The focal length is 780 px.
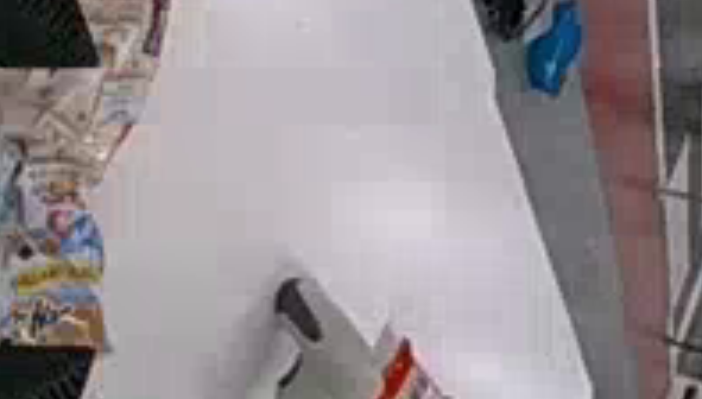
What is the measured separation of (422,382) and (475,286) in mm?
142

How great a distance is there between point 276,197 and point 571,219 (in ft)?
11.374

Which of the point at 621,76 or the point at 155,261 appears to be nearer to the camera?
the point at 155,261

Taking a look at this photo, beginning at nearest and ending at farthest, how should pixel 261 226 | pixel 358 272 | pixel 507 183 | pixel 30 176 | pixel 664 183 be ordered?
pixel 30 176
pixel 261 226
pixel 358 272
pixel 507 183
pixel 664 183

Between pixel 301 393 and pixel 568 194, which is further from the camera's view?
pixel 568 194

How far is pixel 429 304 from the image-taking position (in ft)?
2.517

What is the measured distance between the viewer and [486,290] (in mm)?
904

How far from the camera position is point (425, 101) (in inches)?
25.24

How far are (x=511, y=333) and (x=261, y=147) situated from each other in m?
0.655

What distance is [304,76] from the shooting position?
0.498 meters

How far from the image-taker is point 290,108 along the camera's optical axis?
49.4 centimetres

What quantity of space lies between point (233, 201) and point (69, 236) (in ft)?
0.522

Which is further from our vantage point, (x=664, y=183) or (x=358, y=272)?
(x=664, y=183)

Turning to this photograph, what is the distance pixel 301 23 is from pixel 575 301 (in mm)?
3991

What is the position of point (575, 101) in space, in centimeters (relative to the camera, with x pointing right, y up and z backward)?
(97.5, 42.7, -337.1)

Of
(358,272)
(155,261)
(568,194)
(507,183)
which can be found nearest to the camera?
(155,261)

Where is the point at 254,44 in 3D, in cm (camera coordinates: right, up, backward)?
(-5.6, 9.1, -45.2)

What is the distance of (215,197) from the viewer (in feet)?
1.503

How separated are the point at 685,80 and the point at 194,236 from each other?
5320 millimetres

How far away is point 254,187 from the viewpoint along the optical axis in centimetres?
48.4

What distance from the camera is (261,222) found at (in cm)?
49.9

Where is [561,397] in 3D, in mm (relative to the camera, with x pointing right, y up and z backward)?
(375, -354, -1378)

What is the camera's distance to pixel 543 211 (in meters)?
3.376
